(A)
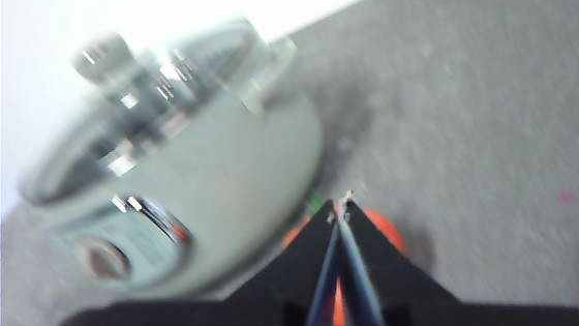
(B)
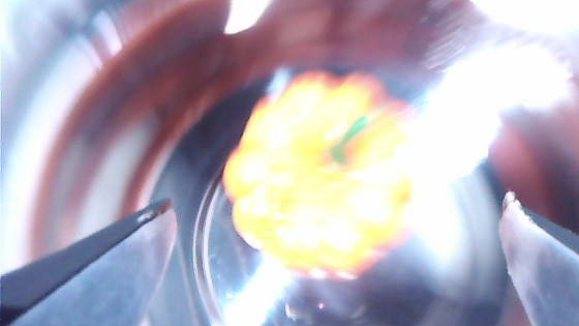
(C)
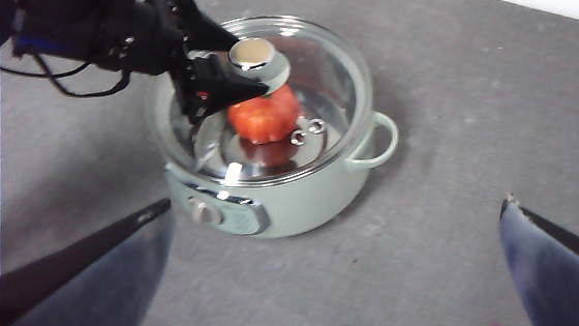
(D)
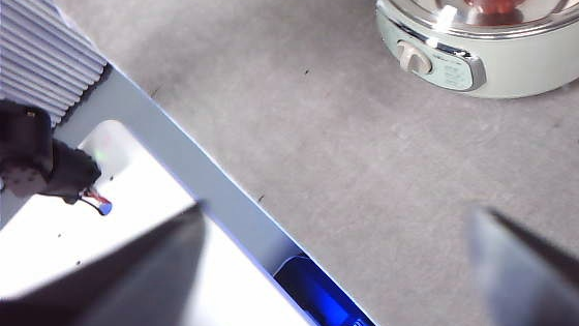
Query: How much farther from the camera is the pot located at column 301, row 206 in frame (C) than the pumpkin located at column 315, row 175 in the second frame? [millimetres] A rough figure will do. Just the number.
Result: 302
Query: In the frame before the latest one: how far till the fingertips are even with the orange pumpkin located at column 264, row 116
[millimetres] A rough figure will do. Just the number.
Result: 384
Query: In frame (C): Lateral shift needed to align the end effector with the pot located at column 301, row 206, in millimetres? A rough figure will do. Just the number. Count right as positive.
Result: -38
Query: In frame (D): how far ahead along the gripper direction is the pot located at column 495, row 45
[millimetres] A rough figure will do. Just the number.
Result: 246
